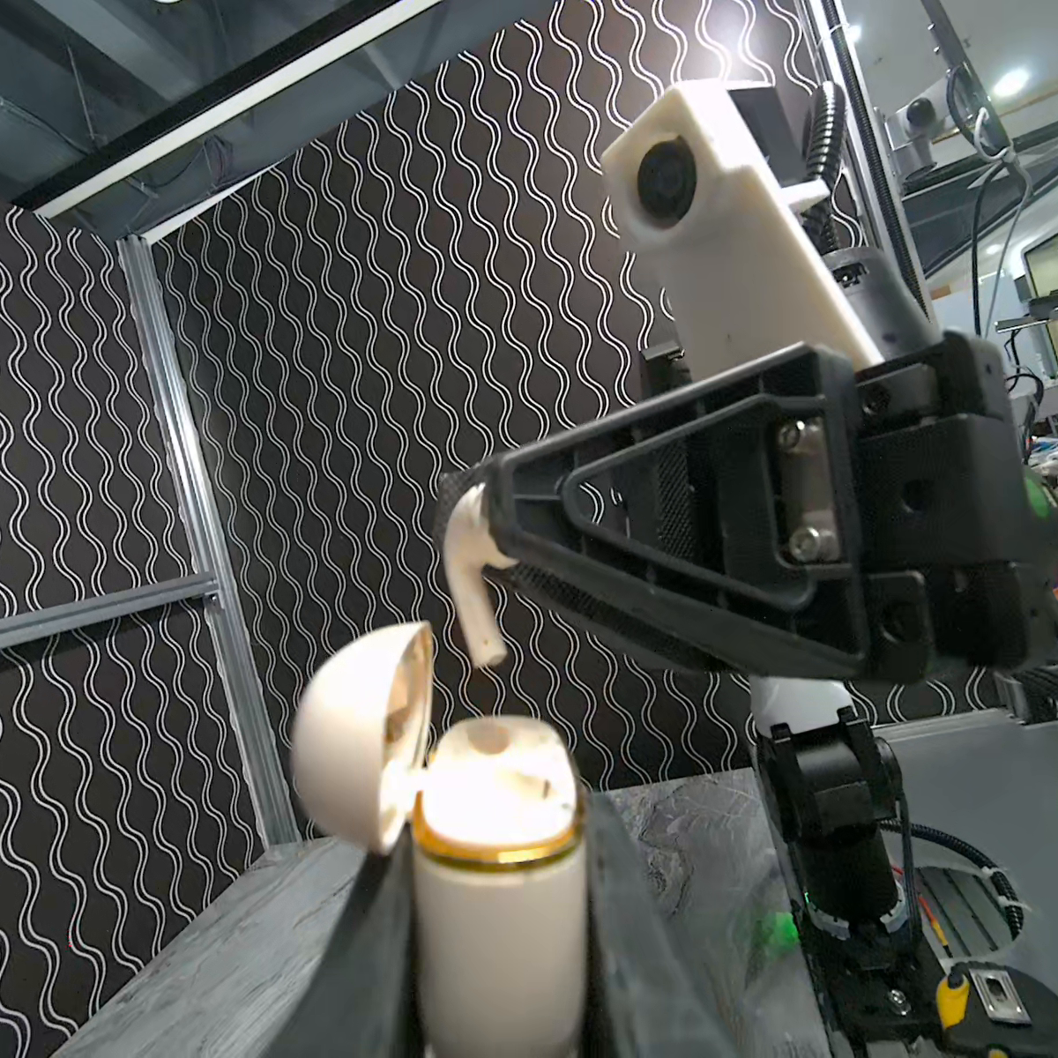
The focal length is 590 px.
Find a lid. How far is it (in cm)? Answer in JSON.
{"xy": [361, 718], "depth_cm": 7.5}
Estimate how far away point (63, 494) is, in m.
0.790
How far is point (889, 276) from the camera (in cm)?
19.4
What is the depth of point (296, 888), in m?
0.757
